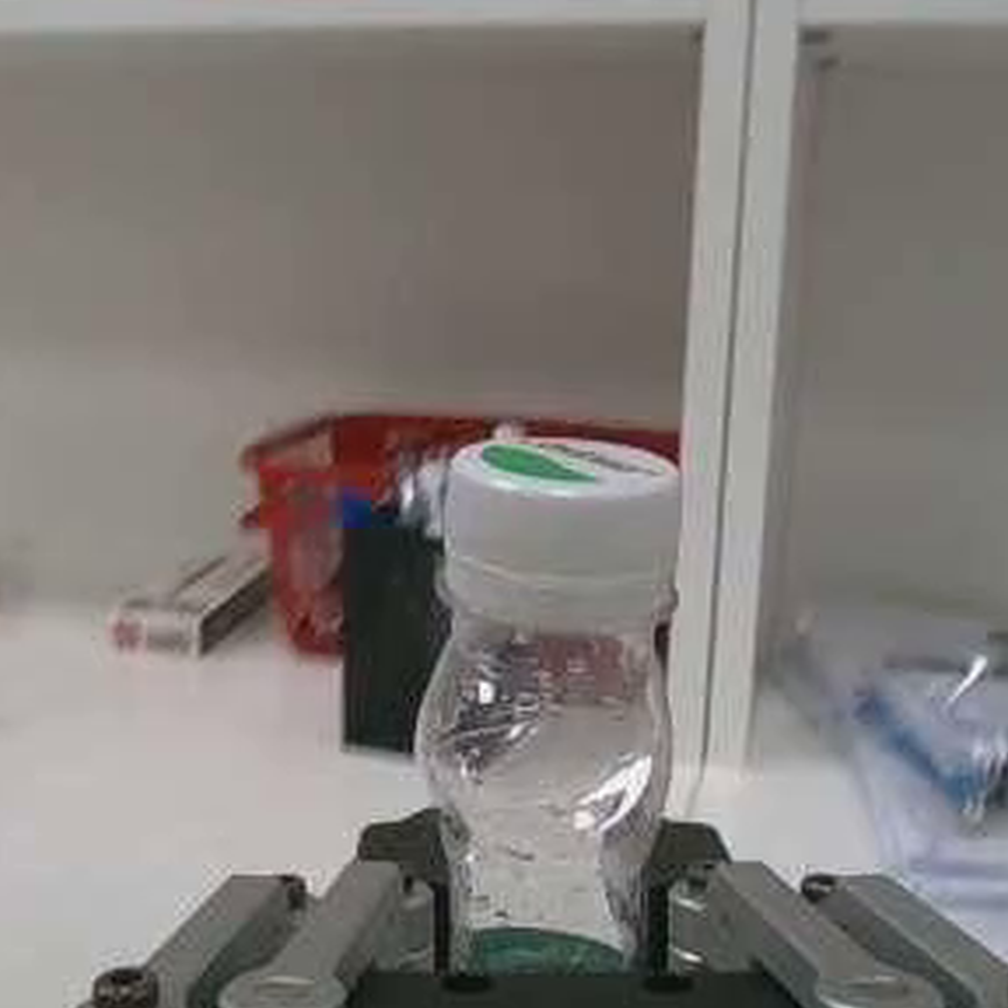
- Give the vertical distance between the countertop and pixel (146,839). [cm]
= 0.0
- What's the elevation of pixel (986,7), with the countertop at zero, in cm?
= 32.7
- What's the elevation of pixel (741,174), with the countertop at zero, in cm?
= 26.3
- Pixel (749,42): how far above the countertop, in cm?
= 31.5
